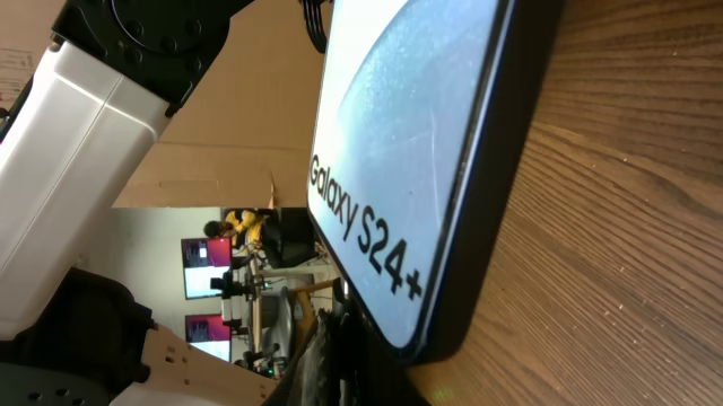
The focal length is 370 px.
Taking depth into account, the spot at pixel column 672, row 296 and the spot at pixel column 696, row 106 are ten centimetres apart.
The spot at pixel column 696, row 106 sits eighteen centimetres from the camera.
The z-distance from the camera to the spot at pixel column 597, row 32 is twenty-three centimetres.
